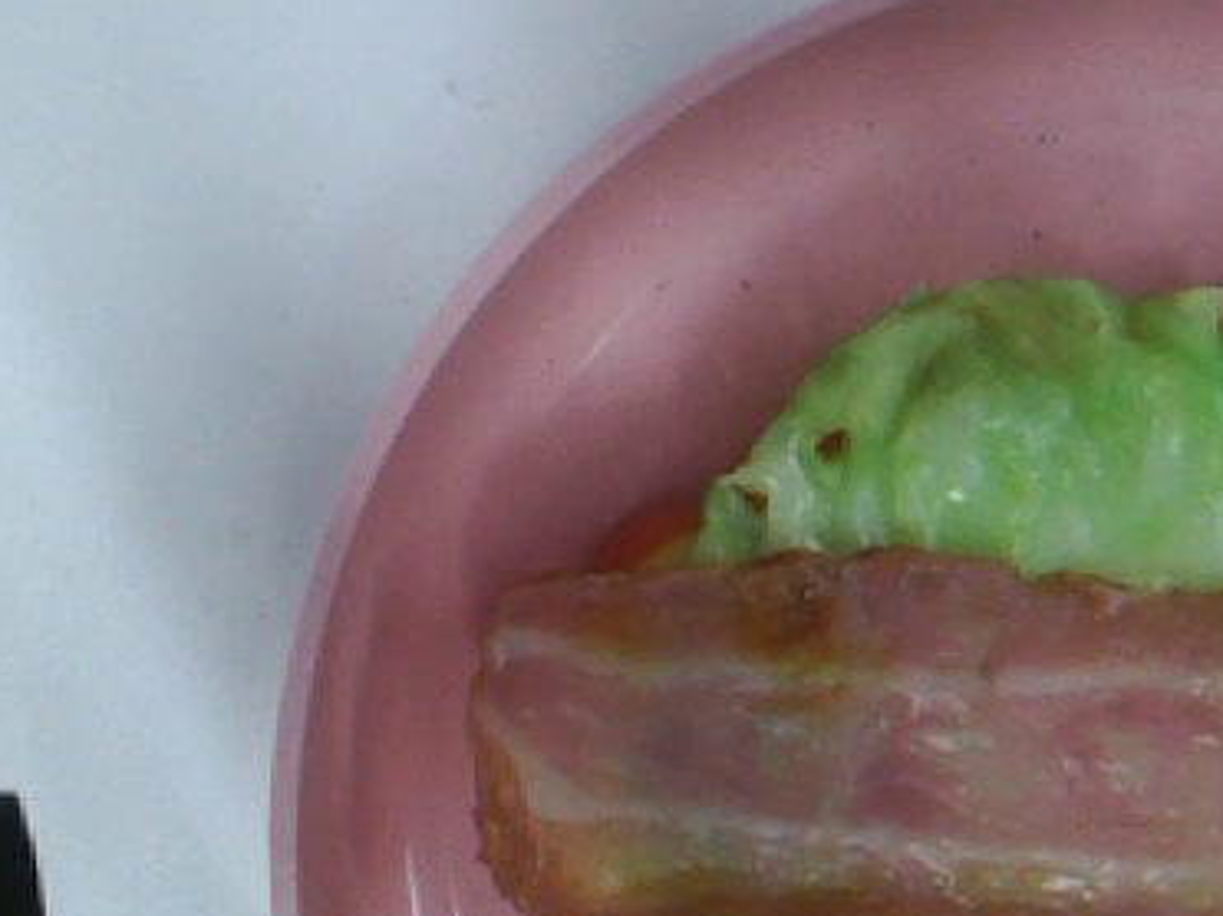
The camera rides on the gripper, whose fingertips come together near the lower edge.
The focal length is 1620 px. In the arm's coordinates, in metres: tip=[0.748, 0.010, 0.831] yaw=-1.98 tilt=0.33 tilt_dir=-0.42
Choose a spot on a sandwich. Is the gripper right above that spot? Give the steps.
Sandwich: at (904, 772)
Where the gripper would land: (651, 734)
Gap right in the image ≈ 0.028 m
Gap up in the image ≈ -0.003 m
Image right, in the arm's axes = (cos(yaw), sin(yaw)) = (cos(-1.98), sin(-1.98)) = (-0.398, -0.917)
Image up, in the arm's axes = (-sin(yaw), cos(yaw)) = (0.917, -0.398)
Move = gap right · image right + gap up · image up = 0.028 · (-0.398, -0.917) + (-0.003) · (0.917, -0.398) = (-0.014, -0.024) m
Goal = tip + move = (0.748, 0.010) + (-0.014, -0.024) = (0.734, -0.014) m
Distance to move = √((-0.014)² + (-0.024)²) = 0.028 m
Lined up (within 0.02 m)? 0.028 ≥ 0.02, so no
